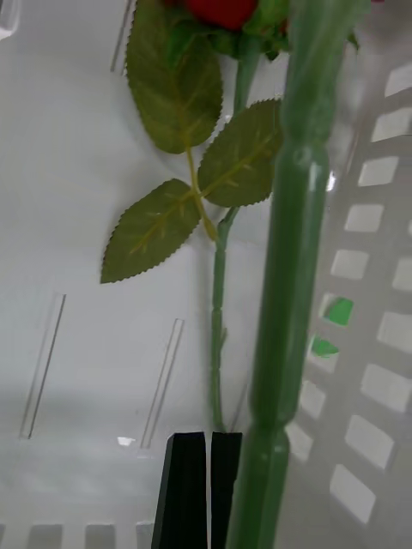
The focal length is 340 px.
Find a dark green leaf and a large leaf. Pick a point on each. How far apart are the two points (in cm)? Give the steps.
Dark green leaf: pixel (182, 107), depth ≈ 15.1 cm
Large leaf: pixel (152, 229), depth ≈ 15.8 cm
Gap across the image ≈ 5.6 cm
Depth gap = 15.8 − 15.1 = 0.7 cm
Total distance = √(gap across the image² + depth gap²) = √(5.6² + 0.7²) = 5.6 cm
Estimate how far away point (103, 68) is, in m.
0.148
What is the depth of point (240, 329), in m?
0.181
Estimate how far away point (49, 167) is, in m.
0.146
